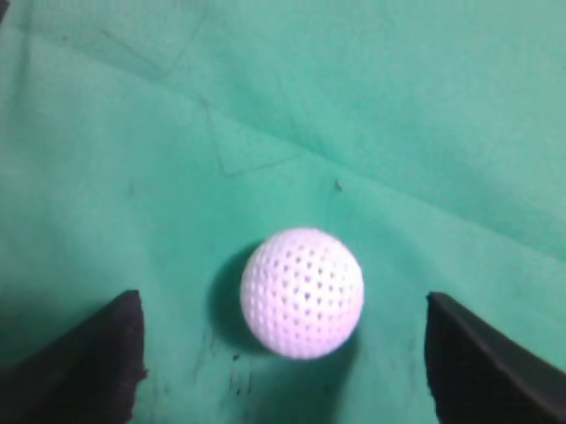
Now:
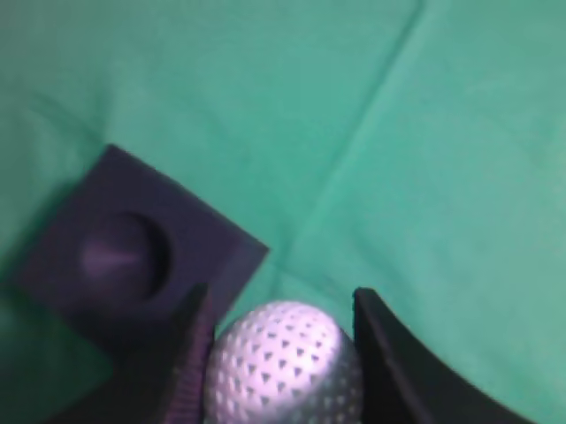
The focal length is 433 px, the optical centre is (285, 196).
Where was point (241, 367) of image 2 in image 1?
moved
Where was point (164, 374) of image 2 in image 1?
on the gripper
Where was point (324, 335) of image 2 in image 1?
moved
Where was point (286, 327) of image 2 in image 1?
moved
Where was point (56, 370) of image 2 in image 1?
out of view
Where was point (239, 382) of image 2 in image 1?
moved
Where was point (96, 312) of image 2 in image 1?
out of view
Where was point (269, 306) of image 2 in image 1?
moved
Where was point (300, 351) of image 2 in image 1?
moved
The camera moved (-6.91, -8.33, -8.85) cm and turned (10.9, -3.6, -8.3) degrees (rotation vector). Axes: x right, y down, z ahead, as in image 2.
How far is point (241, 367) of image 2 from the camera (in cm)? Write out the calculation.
In image 1: it moved, so can't triangulate
Depth ~ 9.6 cm
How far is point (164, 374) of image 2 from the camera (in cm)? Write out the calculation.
In image 1: it moves with the camera, so can't triangulate
Depth ~ 7.5 cm
